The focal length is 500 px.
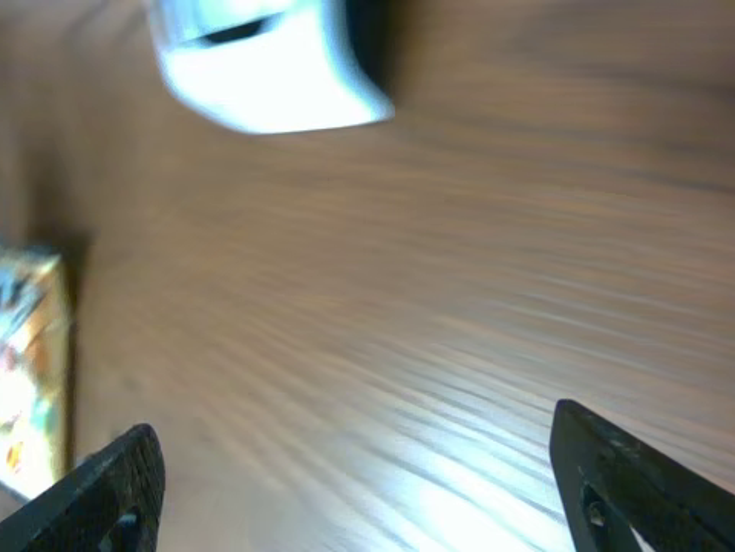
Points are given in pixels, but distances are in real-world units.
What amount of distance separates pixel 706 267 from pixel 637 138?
5.0 centimetres

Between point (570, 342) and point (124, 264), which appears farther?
point (124, 264)

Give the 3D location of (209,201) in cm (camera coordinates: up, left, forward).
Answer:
(4.7, 10.0, 30.7)

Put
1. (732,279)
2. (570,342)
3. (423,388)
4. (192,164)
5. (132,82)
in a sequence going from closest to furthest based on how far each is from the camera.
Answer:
(732,279)
(570,342)
(423,388)
(192,164)
(132,82)

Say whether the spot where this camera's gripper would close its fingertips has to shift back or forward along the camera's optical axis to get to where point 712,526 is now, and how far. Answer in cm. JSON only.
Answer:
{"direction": "back", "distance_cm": 3.7}

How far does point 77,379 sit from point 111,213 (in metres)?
0.142

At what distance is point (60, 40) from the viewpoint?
41.3 centimetres

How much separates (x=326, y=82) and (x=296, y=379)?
0.152 metres

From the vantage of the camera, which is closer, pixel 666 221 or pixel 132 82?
pixel 666 221

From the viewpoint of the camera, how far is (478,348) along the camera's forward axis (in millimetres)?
213

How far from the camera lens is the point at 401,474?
0.233 metres

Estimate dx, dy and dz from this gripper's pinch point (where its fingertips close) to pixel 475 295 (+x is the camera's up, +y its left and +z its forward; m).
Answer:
(0.026, -0.051, 0.119)

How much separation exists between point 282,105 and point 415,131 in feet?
0.206

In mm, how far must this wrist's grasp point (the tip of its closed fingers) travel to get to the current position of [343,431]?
162

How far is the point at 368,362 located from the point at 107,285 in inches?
9.41

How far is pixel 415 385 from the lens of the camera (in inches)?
9.03

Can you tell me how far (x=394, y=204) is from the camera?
0.235 m

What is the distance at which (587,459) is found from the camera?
8.1 cm

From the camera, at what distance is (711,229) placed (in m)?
0.170

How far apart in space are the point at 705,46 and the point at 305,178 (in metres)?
0.176

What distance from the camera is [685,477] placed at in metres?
0.069

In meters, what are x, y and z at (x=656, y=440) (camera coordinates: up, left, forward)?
(-0.058, -0.101, 0.178)

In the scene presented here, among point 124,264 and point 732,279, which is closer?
point 732,279

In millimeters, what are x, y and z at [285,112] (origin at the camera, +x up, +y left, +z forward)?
(79, 40, 238)

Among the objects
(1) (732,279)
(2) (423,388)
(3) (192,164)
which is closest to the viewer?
(1) (732,279)

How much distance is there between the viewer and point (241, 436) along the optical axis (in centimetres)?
29.1

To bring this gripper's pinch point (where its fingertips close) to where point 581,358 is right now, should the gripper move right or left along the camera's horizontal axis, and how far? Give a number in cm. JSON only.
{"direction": "right", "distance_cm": 8.6}
